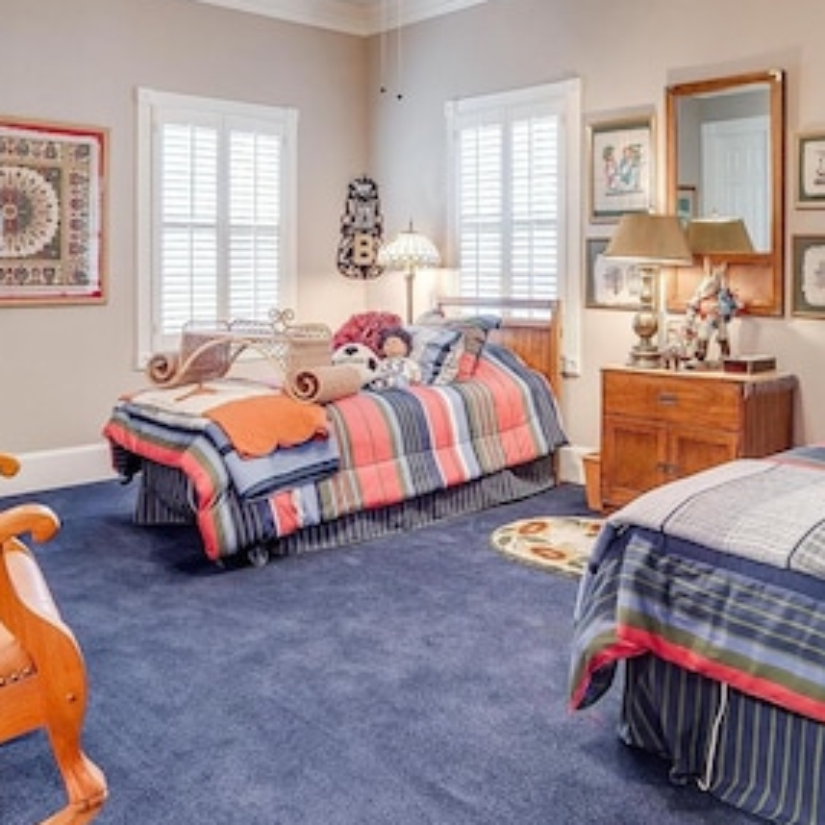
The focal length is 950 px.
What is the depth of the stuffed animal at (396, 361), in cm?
473.0
